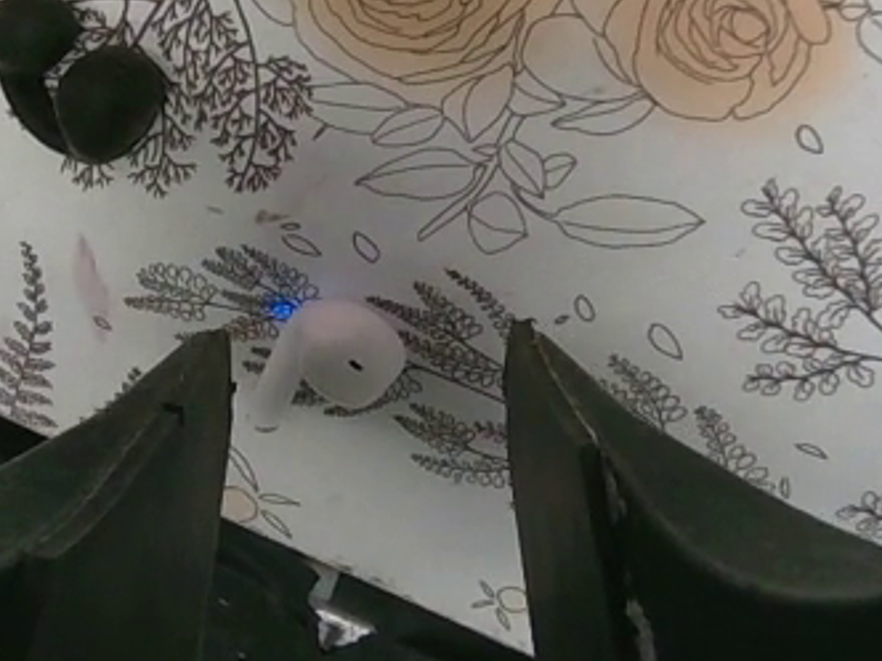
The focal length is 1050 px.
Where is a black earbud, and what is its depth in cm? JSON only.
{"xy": [102, 107], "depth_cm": 14.8}
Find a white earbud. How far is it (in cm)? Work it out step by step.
Position in the image: (338, 346)
Edge pixels: (265, 370), (399, 339)
Span in the image = √((399 − 265)² + (370 − 339)²) = 138 px
Real span ≈ 2.3 cm
Distance from the camera = focal length × real span ÷ span in the image = 1050 × 2.3 ÷ 138 = 17.5 cm
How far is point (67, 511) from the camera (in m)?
0.085
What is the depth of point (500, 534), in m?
0.179
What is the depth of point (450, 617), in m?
0.188
